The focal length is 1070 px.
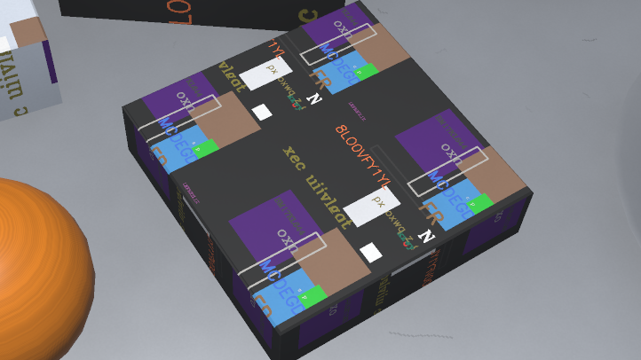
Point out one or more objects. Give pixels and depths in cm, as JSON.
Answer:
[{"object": "box", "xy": [322, 178], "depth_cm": 36.9}]

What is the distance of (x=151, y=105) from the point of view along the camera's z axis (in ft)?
1.256

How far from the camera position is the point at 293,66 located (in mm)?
397

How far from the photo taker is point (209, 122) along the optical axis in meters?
0.380

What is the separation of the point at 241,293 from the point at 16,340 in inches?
3.01

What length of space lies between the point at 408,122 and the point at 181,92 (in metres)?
0.083

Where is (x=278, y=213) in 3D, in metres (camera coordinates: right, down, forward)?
(-0.014, 0.011, 0.360)

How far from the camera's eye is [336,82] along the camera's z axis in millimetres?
394

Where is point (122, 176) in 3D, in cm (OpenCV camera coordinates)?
(-7.4, -0.1, 39.8)

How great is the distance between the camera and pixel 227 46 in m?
0.438

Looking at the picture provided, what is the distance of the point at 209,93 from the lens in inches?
15.26

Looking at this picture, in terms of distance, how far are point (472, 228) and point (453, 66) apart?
0.098 metres

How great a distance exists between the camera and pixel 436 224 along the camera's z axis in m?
0.361

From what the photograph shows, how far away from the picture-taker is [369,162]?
0.374 m
